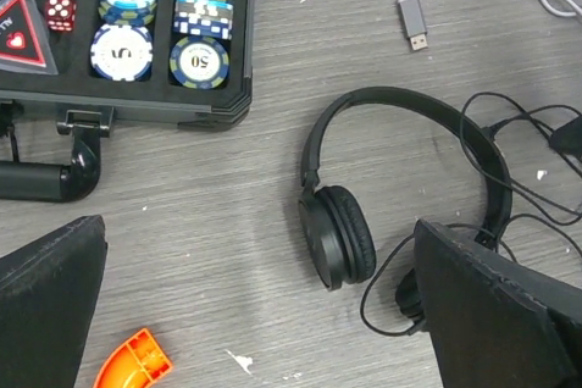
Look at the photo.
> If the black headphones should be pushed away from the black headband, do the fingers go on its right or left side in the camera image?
right
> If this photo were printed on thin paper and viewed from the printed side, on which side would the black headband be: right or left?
right
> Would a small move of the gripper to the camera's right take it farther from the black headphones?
no
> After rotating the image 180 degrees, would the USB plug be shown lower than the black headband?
yes
